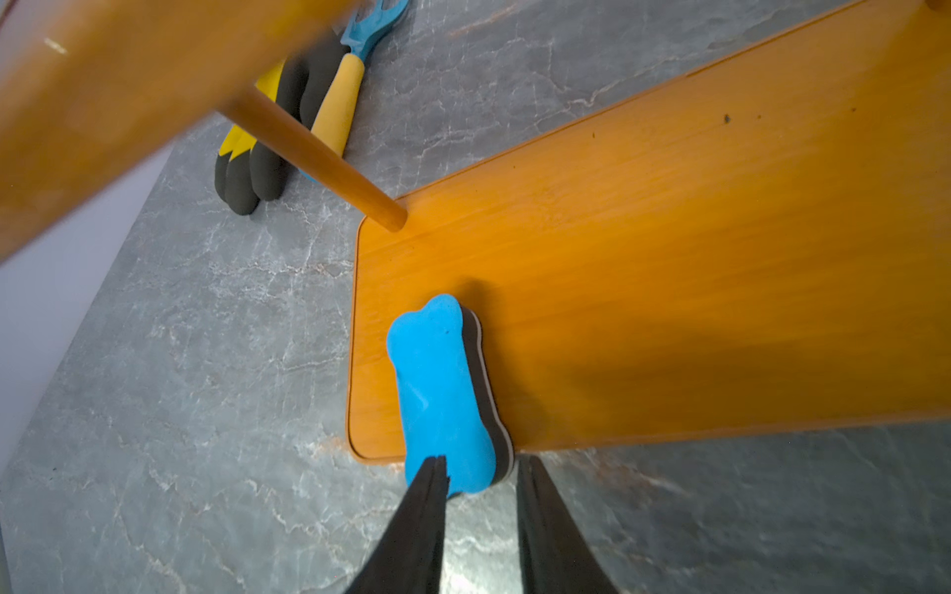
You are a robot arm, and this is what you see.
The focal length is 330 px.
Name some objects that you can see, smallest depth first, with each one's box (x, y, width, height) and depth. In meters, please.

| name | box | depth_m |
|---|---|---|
| orange wooden shelf rack | [347, 0, 604, 462] | 0.120 |
| blue garden fork | [312, 0, 97, 156] | 0.245 |
| black and yellow glove | [214, 35, 133, 180] | 0.270 |

